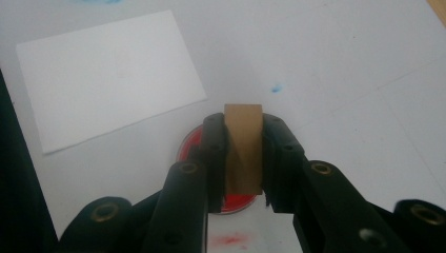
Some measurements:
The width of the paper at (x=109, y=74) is 14.3cm.
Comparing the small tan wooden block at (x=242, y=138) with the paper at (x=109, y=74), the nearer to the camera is the small tan wooden block.
